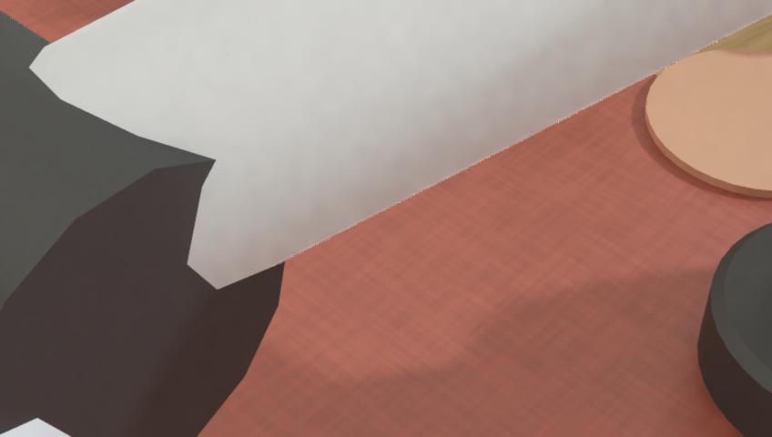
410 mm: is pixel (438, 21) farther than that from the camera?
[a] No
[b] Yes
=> a
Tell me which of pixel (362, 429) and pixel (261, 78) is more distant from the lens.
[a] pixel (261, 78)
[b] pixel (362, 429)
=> b
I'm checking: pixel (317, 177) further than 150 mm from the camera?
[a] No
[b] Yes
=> b
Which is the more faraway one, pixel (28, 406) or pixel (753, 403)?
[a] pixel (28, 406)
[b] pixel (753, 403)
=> b
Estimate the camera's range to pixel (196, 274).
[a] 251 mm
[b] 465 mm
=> a
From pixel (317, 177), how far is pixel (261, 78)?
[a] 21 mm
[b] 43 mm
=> a
